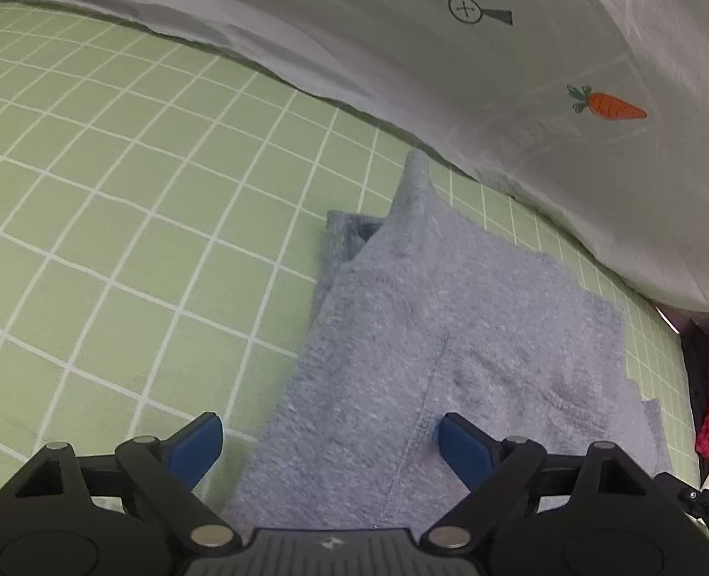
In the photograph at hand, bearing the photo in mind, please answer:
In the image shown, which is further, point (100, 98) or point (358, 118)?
point (358, 118)

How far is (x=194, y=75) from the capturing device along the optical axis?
0.874 ft

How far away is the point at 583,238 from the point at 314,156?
31.7 centimetres

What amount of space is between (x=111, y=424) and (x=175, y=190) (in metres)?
0.134

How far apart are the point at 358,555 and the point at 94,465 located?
0.068m

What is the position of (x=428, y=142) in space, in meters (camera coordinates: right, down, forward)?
(0.068, -0.133, 0.346)

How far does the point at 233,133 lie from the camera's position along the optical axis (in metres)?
0.253

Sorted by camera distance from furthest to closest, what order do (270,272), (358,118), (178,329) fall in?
(358,118), (270,272), (178,329)

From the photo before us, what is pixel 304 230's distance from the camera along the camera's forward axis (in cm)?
23.9

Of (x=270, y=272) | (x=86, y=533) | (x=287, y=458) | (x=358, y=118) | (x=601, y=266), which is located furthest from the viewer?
(x=601, y=266)

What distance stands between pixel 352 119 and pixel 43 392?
29.7 cm

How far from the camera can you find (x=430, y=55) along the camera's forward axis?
29.9 cm

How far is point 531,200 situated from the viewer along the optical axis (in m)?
0.385

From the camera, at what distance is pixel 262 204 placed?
0.234 m

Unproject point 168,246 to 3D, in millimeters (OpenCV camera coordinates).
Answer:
(-96, -23, 193)

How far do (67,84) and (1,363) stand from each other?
8.22 inches

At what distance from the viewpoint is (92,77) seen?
223mm

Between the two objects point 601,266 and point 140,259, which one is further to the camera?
point 601,266

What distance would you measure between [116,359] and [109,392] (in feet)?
0.050

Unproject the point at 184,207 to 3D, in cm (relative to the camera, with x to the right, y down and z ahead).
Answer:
(-9.4, -4.7, 20.9)

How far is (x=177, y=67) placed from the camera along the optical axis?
264mm

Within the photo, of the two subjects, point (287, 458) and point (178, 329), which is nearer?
point (287, 458)

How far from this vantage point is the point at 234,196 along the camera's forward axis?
228mm
